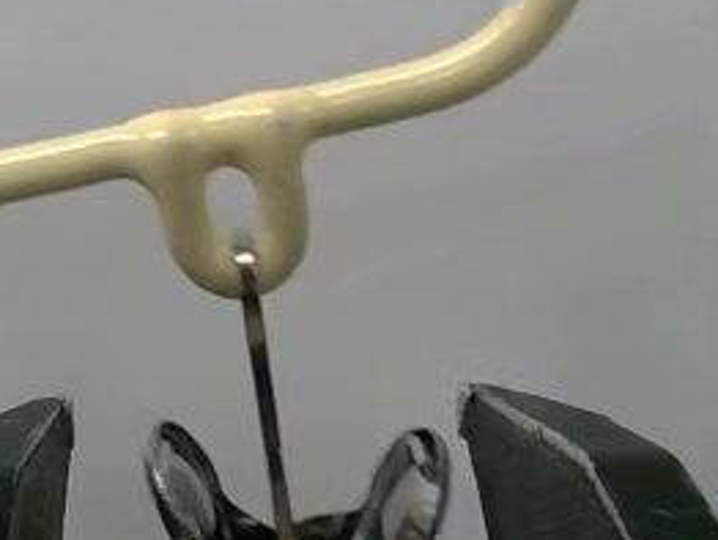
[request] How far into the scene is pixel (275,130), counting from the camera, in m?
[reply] 0.117 m
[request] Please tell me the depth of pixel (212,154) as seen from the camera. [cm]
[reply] 11.9 cm
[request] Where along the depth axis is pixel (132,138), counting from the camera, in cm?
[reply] 11.7 cm
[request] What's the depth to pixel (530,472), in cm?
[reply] 9.3 cm
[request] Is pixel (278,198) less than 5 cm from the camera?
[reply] no
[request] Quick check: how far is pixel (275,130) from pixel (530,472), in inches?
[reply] 1.8 in
